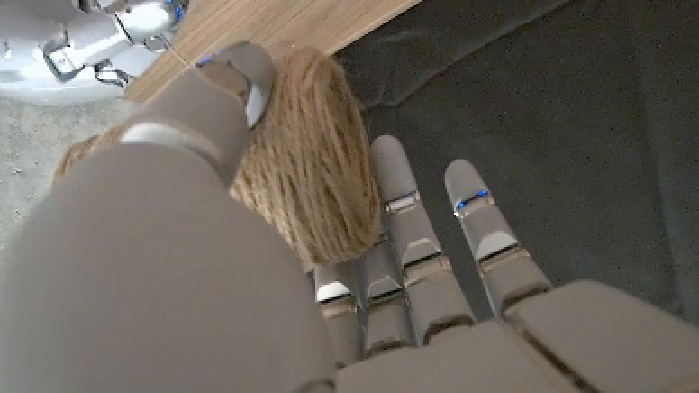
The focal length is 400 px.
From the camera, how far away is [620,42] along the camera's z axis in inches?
16.05

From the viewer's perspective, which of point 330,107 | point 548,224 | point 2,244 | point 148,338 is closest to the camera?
point 148,338

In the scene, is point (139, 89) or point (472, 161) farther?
point (139, 89)

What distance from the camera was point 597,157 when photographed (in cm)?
41.5

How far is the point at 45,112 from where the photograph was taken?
27.27 inches

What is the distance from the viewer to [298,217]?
0.121m

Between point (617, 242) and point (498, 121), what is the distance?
0.574 feet

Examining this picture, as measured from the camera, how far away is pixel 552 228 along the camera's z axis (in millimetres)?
443

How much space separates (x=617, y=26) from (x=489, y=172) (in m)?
0.169

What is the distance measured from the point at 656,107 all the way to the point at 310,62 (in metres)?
0.385

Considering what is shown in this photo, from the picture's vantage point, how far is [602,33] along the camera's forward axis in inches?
16.52

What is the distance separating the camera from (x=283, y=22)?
589 millimetres

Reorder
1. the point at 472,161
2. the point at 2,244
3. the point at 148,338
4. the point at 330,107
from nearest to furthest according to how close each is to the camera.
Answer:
the point at 148,338 < the point at 330,107 < the point at 472,161 < the point at 2,244

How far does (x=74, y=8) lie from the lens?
0.865 ft

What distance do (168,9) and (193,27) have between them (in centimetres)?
38.7

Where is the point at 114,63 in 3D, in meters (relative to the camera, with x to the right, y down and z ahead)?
(-0.145, -0.073, 0.251)

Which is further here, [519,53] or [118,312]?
[519,53]

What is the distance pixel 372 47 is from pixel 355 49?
0.037m

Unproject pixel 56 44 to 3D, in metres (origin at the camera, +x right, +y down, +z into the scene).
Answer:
(-0.158, -0.074, 0.220)

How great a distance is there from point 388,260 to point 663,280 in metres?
0.360

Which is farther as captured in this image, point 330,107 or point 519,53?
point 519,53

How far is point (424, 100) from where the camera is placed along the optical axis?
573mm

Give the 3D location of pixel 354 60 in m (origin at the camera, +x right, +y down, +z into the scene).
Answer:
(0.005, -0.195, 0.676)
